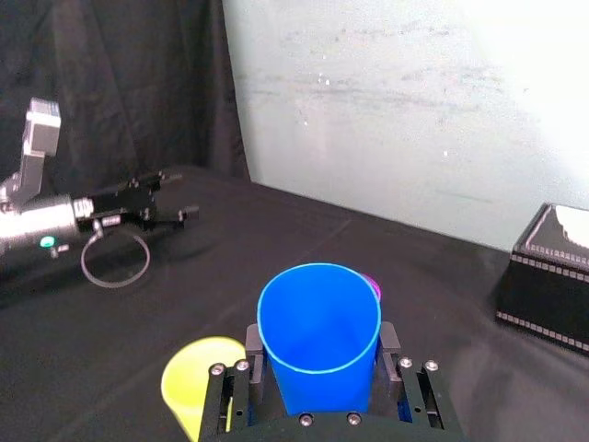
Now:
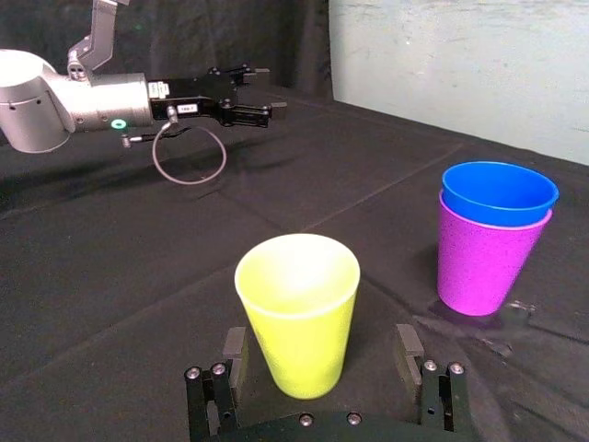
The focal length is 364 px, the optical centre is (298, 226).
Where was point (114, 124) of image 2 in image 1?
[43, 243]
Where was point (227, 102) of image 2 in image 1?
[147, 213]
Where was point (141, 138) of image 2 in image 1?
[68, 247]
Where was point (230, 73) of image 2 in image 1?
[147, 183]
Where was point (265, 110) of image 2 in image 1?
[180, 216]
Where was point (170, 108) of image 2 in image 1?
[95, 223]
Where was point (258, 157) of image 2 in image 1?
[179, 246]
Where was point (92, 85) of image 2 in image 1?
[20, 212]
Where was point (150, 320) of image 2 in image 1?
[92, 422]
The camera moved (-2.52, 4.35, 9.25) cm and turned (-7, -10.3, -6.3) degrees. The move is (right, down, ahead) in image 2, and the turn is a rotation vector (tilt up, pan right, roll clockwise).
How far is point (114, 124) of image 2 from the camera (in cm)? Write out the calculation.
In image 1: (43, 243)
Lens distortion: small
With the camera's turn undone = (43, 243) rotated by (7, 10.3, 6.3) degrees = (131, 177)
Parallax in y = 177 − 124 = 53 px
Pixels from centre = 177 − 226 = -49 px
Depth = (focal length × move down − pixels from centre × move ahead) / parallax = (364 × 4.35 − (-49) × 9.25) / 53 = (1583.4 − (-453.25)) / 53 = 2036.65 / 53 = 38.4 cm
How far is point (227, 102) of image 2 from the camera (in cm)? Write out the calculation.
In image 1: (147, 213)
Lens distortion: small
With the camera's turn undone = (147, 213) rotated by (7, 10.3, 6.3) degrees = (222, 158)
Parallax in y = 158 − 102 = 56 px
Pixels from centre = 158 − 226 = -68 px
Depth = (focal length × move down − pixels from centre × move ahead) / parallax = (364 × 4.35 − (-68) × 9.25) / 56 = (1583.4 − (-629)) / 56 = 2212.4 / 56 = 39.5 cm
